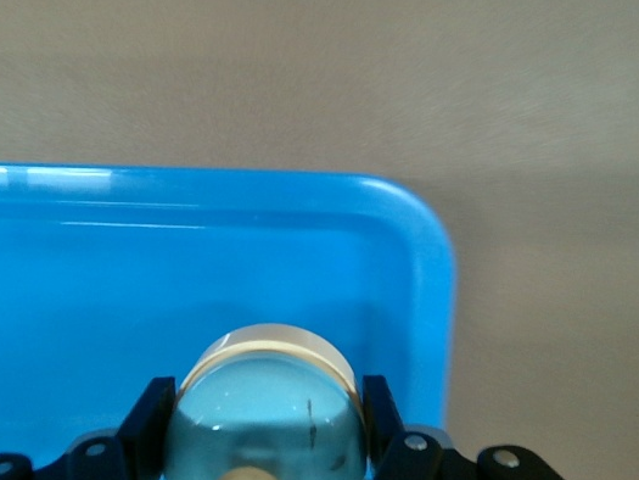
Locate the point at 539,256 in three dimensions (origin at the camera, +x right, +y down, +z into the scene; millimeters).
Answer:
(92, 7, 200)

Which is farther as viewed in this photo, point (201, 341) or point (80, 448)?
point (201, 341)

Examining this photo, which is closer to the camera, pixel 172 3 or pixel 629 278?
pixel 172 3

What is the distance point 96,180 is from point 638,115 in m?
0.208

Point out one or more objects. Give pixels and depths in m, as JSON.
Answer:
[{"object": "blue tray", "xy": [89, 271], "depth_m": 0.193}, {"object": "bell", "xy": [267, 424], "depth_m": 0.123}]

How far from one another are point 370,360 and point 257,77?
12.5 cm

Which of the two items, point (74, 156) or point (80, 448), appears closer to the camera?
point (80, 448)

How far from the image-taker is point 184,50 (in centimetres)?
18.2

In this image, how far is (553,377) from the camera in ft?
0.687

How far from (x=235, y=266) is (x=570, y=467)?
17.4 centimetres

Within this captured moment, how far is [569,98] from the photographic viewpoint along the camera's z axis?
7.45 inches

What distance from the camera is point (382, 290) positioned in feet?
0.626

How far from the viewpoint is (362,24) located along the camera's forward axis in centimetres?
18.2

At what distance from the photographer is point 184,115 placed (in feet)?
0.609

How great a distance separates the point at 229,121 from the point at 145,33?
0.047m

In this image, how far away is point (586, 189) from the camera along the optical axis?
0.196 m

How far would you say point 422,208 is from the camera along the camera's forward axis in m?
0.162

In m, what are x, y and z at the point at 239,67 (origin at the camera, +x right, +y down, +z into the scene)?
(-0.032, -0.068, 0.183)
